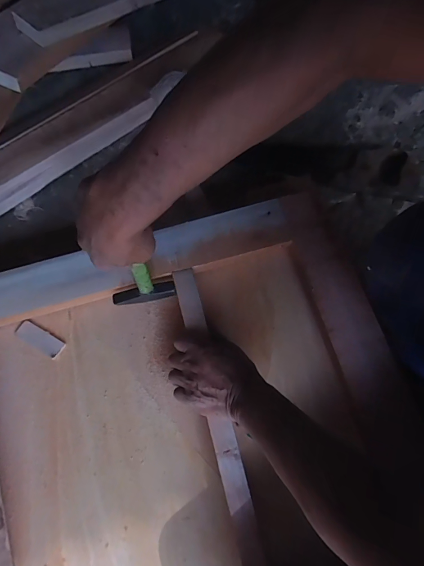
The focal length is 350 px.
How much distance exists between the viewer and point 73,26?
2.180ft

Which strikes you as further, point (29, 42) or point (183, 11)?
point (183, 11)

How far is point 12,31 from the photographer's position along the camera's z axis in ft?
2.126

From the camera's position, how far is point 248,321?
54.4 cm

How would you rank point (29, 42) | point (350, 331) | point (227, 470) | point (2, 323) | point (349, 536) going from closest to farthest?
point (349, 536)
point (227, 470)
point (350, 331)
point (2, 323)
point (29, 42)

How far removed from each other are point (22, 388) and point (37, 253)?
0.843 ft

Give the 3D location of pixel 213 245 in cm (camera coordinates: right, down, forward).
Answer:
(0.2, -5.9, 55.6)

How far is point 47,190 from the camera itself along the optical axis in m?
0.693

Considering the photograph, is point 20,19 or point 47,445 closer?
point 47,445

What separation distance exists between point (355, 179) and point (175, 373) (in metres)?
0.484

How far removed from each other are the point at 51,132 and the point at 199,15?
0.461m

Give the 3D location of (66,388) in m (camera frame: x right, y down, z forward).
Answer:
(-0.217, 0.157, 0.525)

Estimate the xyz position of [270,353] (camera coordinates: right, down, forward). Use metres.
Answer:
(0.088, 0.106, 0.529)

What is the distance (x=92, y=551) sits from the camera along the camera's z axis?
0.456 m

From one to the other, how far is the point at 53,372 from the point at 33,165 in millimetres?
378

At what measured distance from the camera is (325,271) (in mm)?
533

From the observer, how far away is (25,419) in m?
0.512

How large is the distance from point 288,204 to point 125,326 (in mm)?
328

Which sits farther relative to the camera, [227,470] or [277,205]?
[277,205]

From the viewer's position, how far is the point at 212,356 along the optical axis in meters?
0.469

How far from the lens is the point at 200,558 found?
1.466 ft

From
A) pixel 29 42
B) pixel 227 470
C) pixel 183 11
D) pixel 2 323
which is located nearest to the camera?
pixel 227 470

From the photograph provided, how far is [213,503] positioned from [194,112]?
18.40 inches
